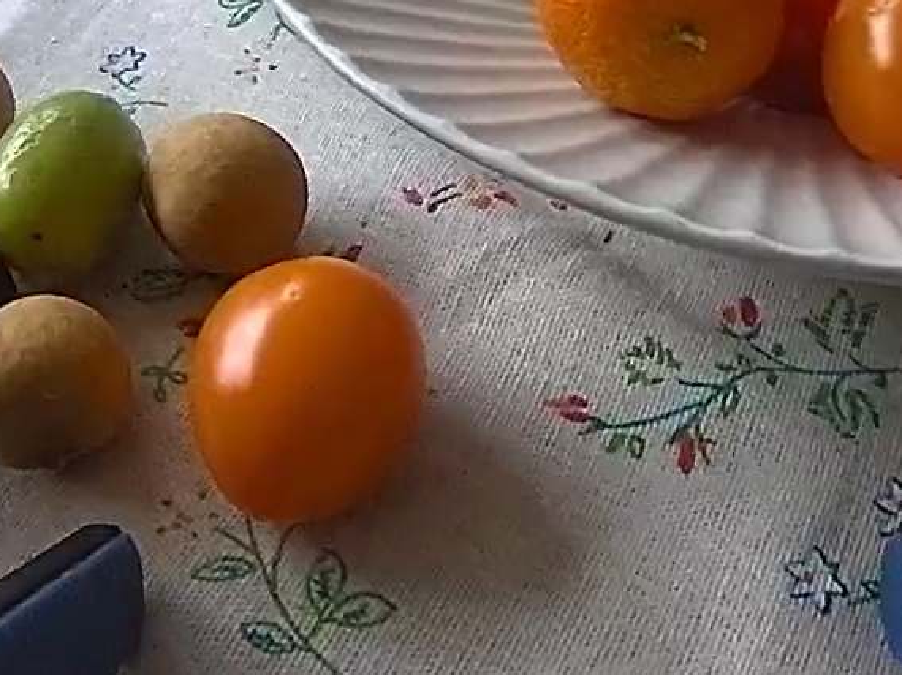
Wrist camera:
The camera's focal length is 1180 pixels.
Prompt: In photo terms, if a rope tied to the orange tomato @ (304,383) is pulled leftwards, does the orange tomato @ (304,383) move toward the centre or away from the centre?
Response: Away from the centre.

Prompt: If the green tomato @ (64,177) drifted to the left in the image, would it gain clearance from the orange tomato @ (304,383)?
Response: Yes.

